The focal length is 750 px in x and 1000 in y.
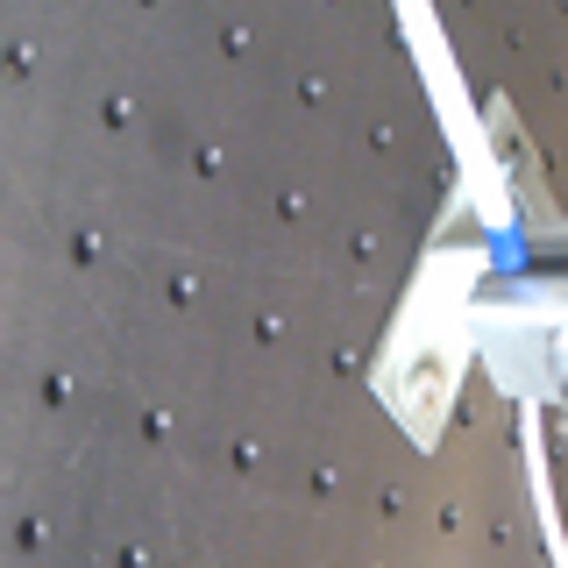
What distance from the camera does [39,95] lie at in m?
0.15

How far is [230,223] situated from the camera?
0.18 meters

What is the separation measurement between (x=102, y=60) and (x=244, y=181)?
4.1 cm

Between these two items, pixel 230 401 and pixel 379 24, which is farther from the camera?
pixel 379 24

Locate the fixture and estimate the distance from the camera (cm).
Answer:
(436, 330), 20.7 cm

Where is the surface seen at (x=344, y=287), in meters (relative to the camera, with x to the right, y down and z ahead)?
(0.016, 0.001, 0.194)

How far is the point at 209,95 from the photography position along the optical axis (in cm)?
17.5

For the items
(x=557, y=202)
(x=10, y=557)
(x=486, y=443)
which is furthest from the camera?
(x=557, y=202)

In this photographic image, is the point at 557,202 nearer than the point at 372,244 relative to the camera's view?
No

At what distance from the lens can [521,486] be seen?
230mm

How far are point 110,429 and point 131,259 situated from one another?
2.8 centimetres

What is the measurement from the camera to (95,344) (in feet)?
0.52

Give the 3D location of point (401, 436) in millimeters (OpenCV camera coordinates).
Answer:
(32, 32, 203)

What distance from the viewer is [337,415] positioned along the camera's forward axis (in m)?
0.19

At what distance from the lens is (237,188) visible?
7.01 inches

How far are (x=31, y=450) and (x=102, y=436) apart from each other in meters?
0.02

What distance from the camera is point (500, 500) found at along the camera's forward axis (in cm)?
22.4

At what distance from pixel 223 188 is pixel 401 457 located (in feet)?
0.25

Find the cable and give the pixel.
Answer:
[429,46]
